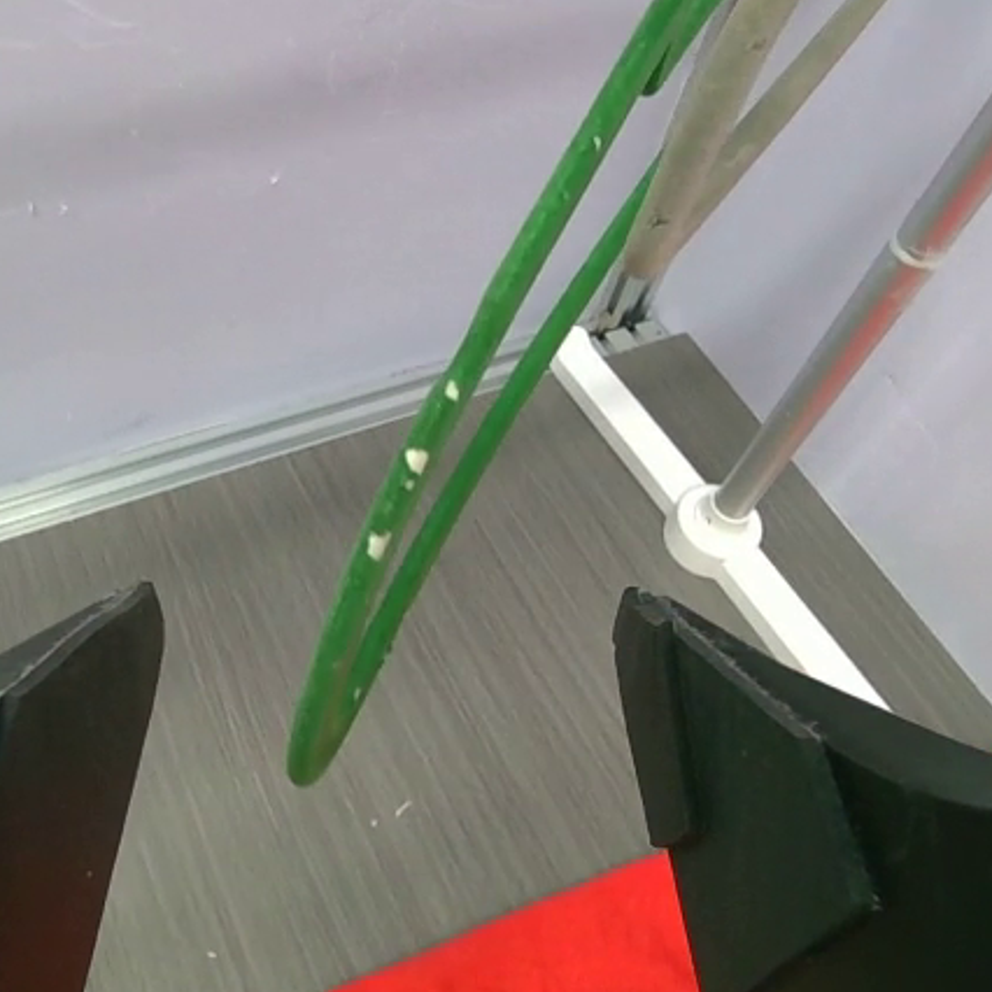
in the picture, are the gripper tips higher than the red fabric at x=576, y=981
yes
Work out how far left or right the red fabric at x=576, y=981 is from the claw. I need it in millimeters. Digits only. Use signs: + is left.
-87
